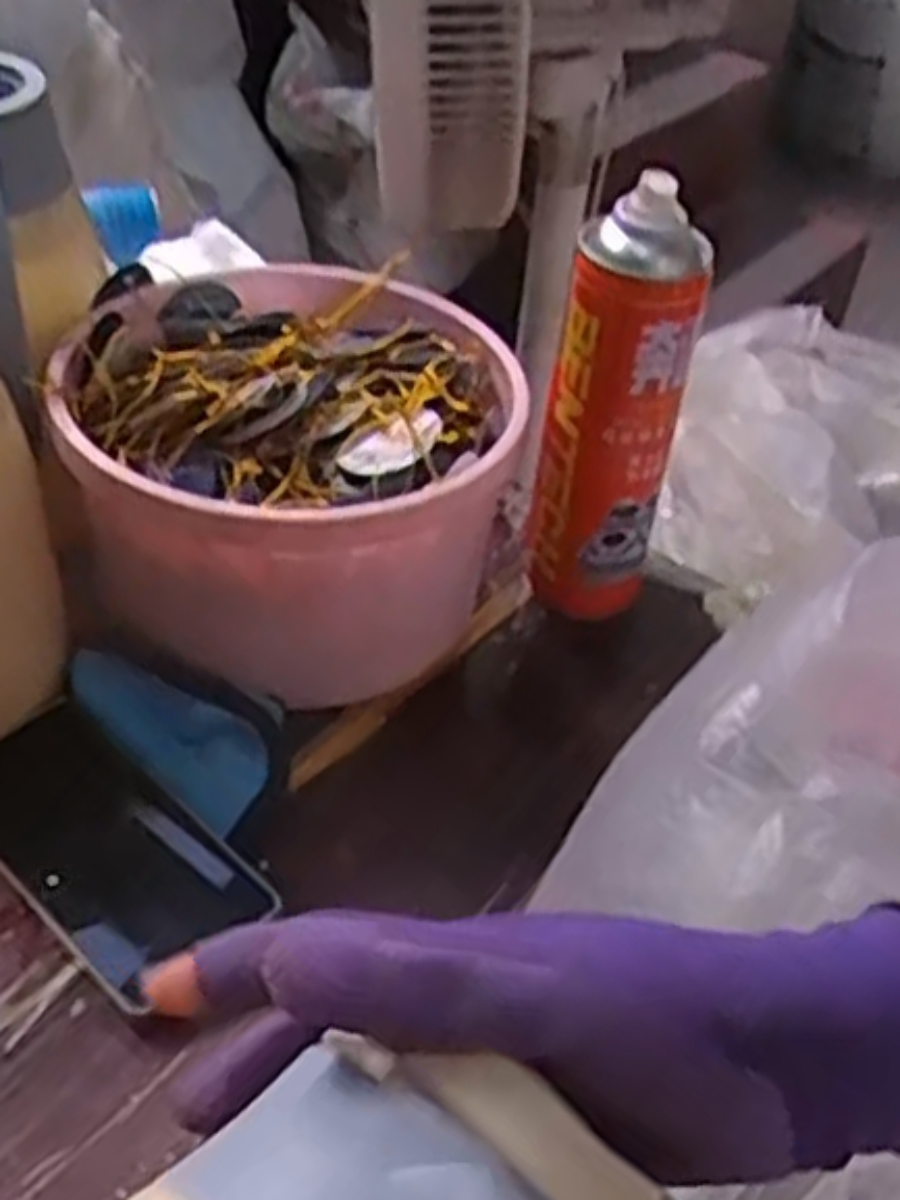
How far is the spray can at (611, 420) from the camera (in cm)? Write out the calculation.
Edges: (662, 170), (574, 619)
Real size ≈ 23.5 cm
Apparent size = √((662 − 574)² + (619 − 170)²) = 458 px
Focal length ≈ 1300 px
Depth = focal length × real size ÷ apparent size = 1300 × 23.5 ÷ 458 = 66.7 cm
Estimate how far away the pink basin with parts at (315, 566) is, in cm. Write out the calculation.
Edges: (42, 407), (531, 407)
Real size ≈ 25.1 cm
Apparent size = 531 − 42 = 489 px
Depth = focal length × real size ÷ apparent size = 1300 × 25.1 ÷ 489 = 66.7 cm
